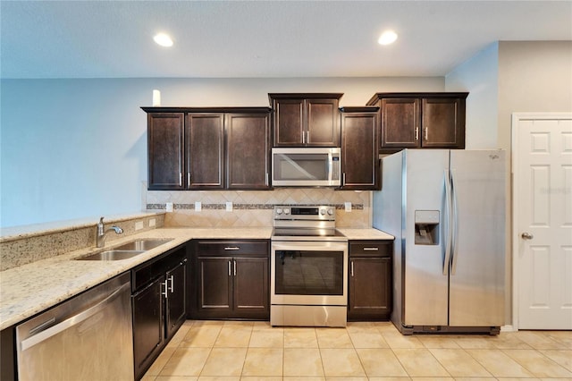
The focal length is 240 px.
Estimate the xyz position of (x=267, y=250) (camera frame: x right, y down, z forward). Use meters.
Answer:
(-0.20, 0.66, 2.59)

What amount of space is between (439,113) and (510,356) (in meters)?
2.49

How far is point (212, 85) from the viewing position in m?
3.28

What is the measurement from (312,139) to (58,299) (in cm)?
249

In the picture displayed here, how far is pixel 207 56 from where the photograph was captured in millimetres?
2754

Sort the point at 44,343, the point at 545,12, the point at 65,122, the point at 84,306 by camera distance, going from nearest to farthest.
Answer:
1. the point at 44,343
2. the point at 84,306
3. the point at 545,12
4. the point at 65,122

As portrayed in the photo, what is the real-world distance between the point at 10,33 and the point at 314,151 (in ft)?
10.7

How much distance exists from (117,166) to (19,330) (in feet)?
9.03

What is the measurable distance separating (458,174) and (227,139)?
8.18 feet

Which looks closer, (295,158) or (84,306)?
(84,306)

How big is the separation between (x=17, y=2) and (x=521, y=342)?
17.7ft

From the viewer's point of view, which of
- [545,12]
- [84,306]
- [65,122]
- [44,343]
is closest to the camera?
[44,343]

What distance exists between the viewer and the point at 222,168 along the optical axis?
2916 millimetres

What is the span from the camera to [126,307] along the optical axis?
1588 mm

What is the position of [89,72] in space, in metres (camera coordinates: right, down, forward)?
(-2.56, -1.53, 3.11)

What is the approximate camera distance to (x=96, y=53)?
8.81ft

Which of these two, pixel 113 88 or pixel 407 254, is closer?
pixel 407 254

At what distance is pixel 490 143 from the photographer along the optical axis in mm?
2508

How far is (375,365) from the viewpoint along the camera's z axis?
1961 mm

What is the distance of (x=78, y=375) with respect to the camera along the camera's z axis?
123 cm

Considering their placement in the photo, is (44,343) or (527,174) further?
(527,174)

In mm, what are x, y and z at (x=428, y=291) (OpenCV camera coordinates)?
(1395, 984, 2328)

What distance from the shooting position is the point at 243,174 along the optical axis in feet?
9.56
